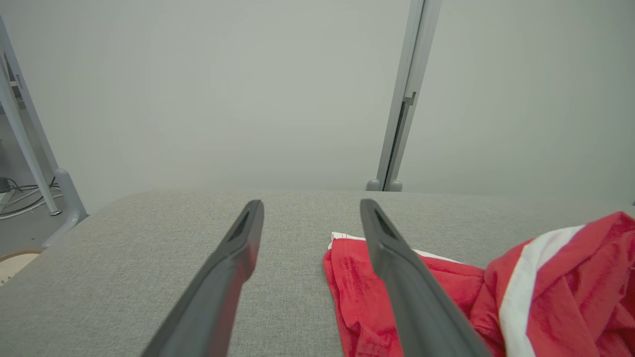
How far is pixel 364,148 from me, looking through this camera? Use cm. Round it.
The depth is 73 cm.
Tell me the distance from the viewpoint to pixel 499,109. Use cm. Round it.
Approximately 69 cm.
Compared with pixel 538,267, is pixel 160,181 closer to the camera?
No.
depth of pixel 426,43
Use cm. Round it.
It's about 60 cm away.
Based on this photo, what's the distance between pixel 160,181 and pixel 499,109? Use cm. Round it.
Roughly 104 cm.
